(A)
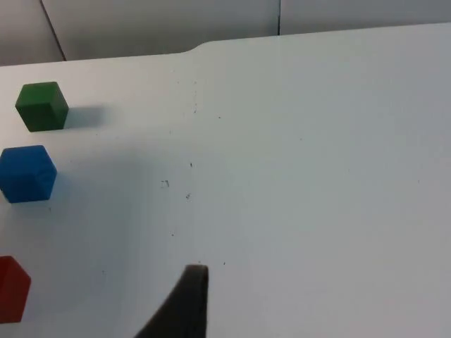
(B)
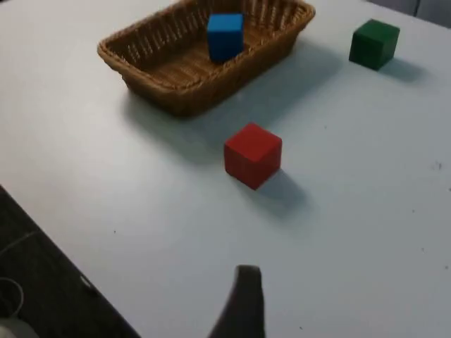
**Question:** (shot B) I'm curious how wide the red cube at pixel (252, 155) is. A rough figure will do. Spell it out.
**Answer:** seven centimetres

